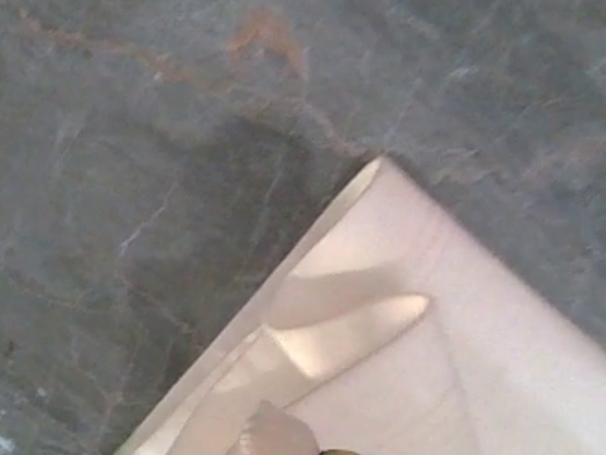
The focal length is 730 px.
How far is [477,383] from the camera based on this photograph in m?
0.172

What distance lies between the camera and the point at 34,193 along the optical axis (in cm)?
16.4

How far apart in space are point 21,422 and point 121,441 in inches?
0.93

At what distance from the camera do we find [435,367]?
0.557 ft

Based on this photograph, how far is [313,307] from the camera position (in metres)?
0.168

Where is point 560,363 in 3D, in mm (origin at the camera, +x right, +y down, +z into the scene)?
(62, 33, 175)

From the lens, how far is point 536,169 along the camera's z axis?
17.3 cm

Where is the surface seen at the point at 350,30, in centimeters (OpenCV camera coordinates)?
(1.1, -4.5, 16.7)

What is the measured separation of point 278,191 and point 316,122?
1.8 cm

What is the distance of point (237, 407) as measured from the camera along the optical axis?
16.4 centimetres

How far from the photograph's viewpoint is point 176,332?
169 mm

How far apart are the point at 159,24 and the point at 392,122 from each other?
0.189ft

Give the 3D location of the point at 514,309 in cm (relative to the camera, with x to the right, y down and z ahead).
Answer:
(5.0, 2.0, 17.3)

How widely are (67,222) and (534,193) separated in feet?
0.359

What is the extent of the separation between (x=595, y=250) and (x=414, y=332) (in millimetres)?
49

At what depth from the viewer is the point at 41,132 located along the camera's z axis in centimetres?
16.3

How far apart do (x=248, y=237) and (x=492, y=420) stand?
0.238ft

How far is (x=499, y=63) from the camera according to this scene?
0.170 metres
